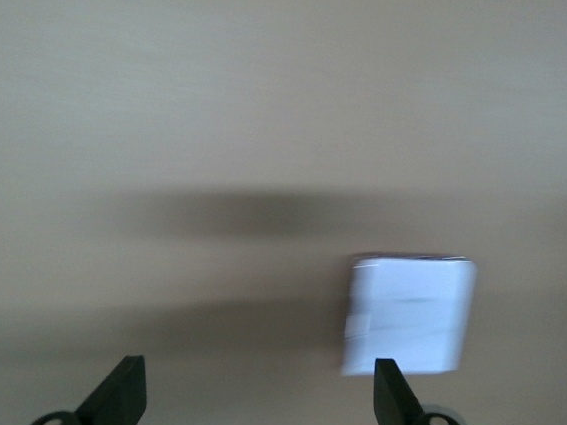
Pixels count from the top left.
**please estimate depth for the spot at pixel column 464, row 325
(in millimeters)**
291 millimeters from the camera.

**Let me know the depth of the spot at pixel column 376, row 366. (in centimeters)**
Looks like 14.1 centimeters.

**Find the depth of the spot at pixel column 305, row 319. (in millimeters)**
Looks like 268 millimeters.

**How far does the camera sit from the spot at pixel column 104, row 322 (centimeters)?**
About 24.5 centimeters.

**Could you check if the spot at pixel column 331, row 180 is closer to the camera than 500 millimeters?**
yes

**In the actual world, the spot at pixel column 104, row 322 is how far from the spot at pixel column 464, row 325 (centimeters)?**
~25.6 centimeters

